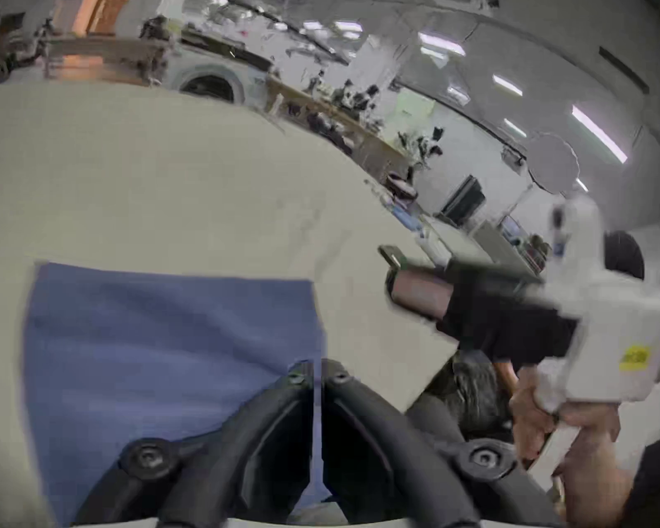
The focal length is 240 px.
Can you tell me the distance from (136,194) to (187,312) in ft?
0.580

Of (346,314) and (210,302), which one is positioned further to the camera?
(346,314)

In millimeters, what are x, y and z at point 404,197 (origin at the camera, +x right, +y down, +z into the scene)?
(1301, -1147, 3876)

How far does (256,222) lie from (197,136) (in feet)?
0.984

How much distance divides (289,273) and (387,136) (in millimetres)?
5139

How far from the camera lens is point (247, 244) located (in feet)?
0.894

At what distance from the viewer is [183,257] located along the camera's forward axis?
0.204m

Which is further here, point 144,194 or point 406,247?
point 406,247

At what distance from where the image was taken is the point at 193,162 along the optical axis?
13.05 inches

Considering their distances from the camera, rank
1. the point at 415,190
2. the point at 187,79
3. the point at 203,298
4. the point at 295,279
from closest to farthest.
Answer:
the point at 203,298 < the point at 295,279 < the point at 187,79 < the point at 415,190

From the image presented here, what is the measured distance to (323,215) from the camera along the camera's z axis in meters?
0.449

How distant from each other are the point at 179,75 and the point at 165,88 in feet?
0.339

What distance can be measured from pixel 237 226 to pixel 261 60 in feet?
4.375

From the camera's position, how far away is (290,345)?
17.6 centimetres

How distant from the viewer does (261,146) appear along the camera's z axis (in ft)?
1.817

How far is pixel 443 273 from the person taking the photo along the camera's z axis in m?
0.146

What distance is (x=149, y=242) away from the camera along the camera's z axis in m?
0.189

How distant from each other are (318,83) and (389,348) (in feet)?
23.056

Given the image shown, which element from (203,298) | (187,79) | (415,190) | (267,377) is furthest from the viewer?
(415,190)

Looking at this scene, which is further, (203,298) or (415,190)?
(415,190)

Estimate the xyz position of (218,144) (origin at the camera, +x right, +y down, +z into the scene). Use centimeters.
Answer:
(-23.8, -26.0, 43.0)

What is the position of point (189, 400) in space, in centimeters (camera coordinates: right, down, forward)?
(-8.1, 8.2, 10.8)

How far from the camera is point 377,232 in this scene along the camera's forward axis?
0.559m
